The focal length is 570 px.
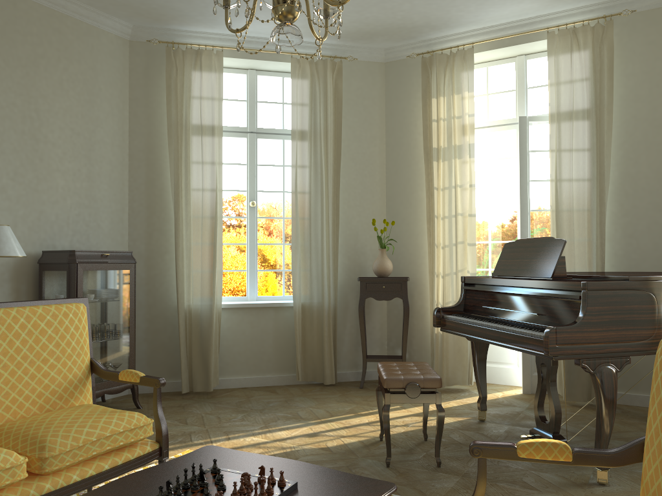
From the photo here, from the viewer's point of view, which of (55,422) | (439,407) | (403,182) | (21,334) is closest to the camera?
(55,422)

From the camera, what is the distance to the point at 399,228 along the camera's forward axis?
20.4 feet

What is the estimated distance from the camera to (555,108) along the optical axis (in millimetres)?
5235

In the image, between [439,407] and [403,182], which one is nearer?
[439,407]

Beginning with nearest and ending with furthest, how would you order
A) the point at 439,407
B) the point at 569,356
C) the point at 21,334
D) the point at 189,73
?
1. the point at 21,334
2. the point at 569,356
3. the point at 439,407
4. the point at 189,73

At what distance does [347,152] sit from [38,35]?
308 cm

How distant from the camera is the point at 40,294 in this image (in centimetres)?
471

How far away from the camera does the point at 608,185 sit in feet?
16.6

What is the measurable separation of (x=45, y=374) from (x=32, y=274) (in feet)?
7.53

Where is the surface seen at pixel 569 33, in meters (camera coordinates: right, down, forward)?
(2.16, -1.95, 5.19)

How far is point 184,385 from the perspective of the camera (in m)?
5.50

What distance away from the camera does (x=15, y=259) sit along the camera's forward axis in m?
4.66

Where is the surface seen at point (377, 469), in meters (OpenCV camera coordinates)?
(0.28, 1.36, 3.51)

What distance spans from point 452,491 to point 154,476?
1777 millimetres

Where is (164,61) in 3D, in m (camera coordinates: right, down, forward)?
(-1.67, -1.88, 5.77)

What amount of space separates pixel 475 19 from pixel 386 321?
3.20m

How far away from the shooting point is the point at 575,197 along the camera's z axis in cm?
517

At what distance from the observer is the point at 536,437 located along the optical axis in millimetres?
4034

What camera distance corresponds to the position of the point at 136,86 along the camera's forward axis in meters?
5.70

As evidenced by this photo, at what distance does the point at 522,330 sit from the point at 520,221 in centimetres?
230

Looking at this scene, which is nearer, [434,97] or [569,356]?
[569,356]

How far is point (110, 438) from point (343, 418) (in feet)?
8.09

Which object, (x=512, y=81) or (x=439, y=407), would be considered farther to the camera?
(x=512, y=81)
